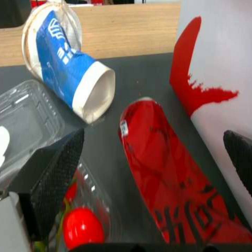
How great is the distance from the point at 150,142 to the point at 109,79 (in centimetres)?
10.0

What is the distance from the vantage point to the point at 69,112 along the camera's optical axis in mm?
241

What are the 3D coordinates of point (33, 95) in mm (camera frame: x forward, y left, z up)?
(252, 132, 33)

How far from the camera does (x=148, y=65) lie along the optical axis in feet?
1.00

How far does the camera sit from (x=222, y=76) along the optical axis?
12.8cm

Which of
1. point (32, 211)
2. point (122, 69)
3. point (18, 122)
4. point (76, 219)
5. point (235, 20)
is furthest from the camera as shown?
point (122, 69)

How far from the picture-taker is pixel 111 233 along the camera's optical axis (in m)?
0.15

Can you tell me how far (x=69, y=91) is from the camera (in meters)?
0.20

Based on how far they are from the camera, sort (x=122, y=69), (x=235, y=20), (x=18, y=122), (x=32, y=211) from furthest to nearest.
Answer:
(x=122, y=69) → (x=18, y=122) → (x=235, y=20) → (x=32, y=211)

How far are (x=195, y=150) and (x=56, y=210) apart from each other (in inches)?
6.35

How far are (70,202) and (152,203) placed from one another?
3.39 inches

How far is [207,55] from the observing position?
145 millimetres

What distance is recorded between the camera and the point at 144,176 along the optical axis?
13.3 centimetres

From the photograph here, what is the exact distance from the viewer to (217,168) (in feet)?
0.60

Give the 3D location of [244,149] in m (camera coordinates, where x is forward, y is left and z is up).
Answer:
(0.092, -0.068, -0.010)

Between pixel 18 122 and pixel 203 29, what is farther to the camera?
pixel 18 122

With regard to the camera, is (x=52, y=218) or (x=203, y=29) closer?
(x=52, y=218)

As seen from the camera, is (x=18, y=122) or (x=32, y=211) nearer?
(x=32, y=211)

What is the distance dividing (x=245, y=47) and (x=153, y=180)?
0.09 metres

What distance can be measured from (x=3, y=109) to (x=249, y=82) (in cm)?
28.4

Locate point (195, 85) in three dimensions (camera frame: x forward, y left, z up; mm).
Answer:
(172, -73, 32)

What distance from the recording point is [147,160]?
0.14 m

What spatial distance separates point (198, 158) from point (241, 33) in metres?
0.11
